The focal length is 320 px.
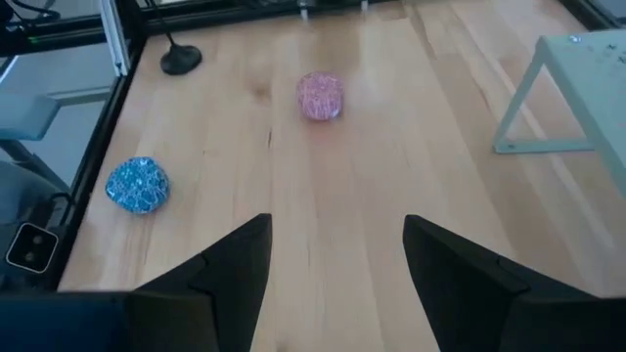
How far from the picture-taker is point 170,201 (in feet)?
1.241

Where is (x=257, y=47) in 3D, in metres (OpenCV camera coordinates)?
(-0.090, -0.213, 0.531)

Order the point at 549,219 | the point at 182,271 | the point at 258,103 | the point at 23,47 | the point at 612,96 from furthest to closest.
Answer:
1. the point at 23,47
2. the point at 258,103
3. the point at 549,219
4. the point at 612,96
5. the point at 182,271

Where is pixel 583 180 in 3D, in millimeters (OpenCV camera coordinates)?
(292, 7, 337)

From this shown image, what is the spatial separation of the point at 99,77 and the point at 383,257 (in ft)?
1.795

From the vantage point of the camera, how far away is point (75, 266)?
0.345m

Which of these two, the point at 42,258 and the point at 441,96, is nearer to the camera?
the point at 42,258

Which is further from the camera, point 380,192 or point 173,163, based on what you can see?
point 173,163

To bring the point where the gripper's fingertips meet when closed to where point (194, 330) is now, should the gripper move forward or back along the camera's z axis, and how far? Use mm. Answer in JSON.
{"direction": "back", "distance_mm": 58}

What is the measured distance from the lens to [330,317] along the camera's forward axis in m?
0.289

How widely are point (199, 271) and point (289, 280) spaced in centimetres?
26.1

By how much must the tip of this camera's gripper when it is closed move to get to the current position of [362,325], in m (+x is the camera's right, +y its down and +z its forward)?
(0.035, 0.117, 0.174)

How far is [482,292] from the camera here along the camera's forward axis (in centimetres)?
6.6

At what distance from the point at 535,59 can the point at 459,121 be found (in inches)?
4.96

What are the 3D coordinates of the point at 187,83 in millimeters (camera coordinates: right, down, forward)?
(-196, -143, 498)

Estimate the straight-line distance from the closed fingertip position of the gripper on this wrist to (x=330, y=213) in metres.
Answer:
0.240

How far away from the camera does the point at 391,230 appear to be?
32.9cm

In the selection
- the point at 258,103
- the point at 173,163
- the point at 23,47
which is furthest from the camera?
the point at 23,47

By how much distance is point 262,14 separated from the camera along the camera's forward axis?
0.569 m

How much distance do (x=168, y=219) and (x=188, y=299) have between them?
0.346 metres

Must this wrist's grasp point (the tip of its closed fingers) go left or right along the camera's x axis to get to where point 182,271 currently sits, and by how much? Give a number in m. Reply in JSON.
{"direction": "left", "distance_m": 0.037}

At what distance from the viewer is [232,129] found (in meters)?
0.433

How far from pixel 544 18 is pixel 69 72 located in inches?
31.33

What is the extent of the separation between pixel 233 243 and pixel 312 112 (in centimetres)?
34.2

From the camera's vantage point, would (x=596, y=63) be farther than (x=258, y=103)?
No

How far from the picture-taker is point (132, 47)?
22.13 inches

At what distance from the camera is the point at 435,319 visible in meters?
0.085
